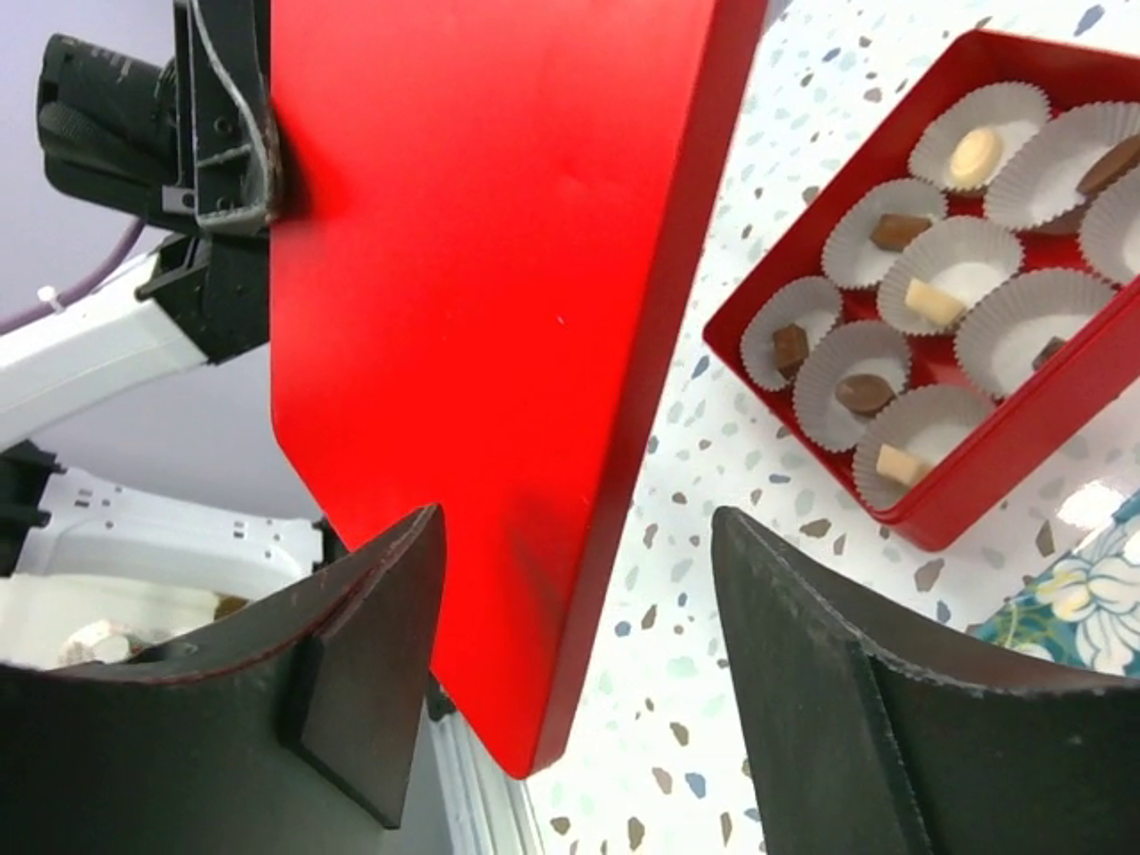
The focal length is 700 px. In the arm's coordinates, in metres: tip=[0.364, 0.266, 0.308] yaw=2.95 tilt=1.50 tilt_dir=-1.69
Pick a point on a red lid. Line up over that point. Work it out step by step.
Red lid: at (508, 164)
Where the gripper would land: (577, 522)
Offset right in the image ≈ 0.022 m, ignoring height (the point only appears left of the landing spot because of the viewpoint)
Offset up in the image ≈ 0.059 m
Image right, in the arm's axes = (cos(yaw), sin(yaw)) = (cos(2.95), sin(2.95)) = (-0.982, 0.190)
Image up, in the arm's axes = (-sin(yaw), cos(yaw)) = (-0.190, -0.982)
Move = offset right × image right + offset up × image up = 0.022 × (-0.982, 0.190) + 0.059 × (-0.190, -0.982) = (-0.033, -0.054) m
Goal = tip + move = (0.364, 0.266) + (-0.033, -0.054) = (0.331, 0.212) m
Distance to move = √((-0.033)² + (-0.054)²) = 0.063 m
Lined up already (within 0.02 m)? 0.063 ≥ 0.02, so no
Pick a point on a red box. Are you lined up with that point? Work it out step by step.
Red box: at (1094, 369)
Where the gripper would land: (577, 522)
Offset right in the image ≈ 0.090 m
Offset up in the image ≈ 0.142 m
Image right, in the arm's axes = (cos(yaw), sin(yaw)) = (cos(2.95), sin(2.95)) = (-0.982, 0.190)
Image up, in the arm's axes = (-sin(yaw), cos(yaw)) = (-0.190, -0.982)
Move = offset right × image right + offset up × image up = 0.090 × (-0.982, 0.190) + 0.142 × (-0.190, -0.982) = (-0.115, -0.122) m
Goal = tip + move = (0.364, 0.266) + (-0.115, -0.122) = (0.249, 0.144) m
Distance to move = √((-0.115)² + (-0.122)²) = 0.168 m
Lined up (within 0.02 m)? 0.168 ≥ 0.02, so no
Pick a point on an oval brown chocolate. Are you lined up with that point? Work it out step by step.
Oval brown chocolate: at (864, 392)
Where the gripper would land: (577, 522)
Offset right in the image ≈ -0.019 m, ignoring height (the point only appears right of the landing spot because of the viewpoint)
Offset up in the image ≈ 0.195 m
Image right, in the arm's axes = (cos(yaw), sin(yaw)) = (cos(2.95), sin(2.95)) = (-0.982, 0.190)
Image up, in the arm's axes = (-sin(yaw), cos(yaw)) = (-0.190, -0.982)
Move = offset right × image right + offset up × image up = -0.019 × (-0.982, 0.190) + 0.195 × (-0.190, -0.982) = (-0.018, -0.195) m
Goal = tip + move = (0.364, 0.266) + (-0.018, -0.195) = (0.346, 0.071) m
Distance to move = √((-0.018)² + (-0.195)²) = 0.196 m
Lined up (within 0.02 m)? 0.196 ≥ 0.02, so no
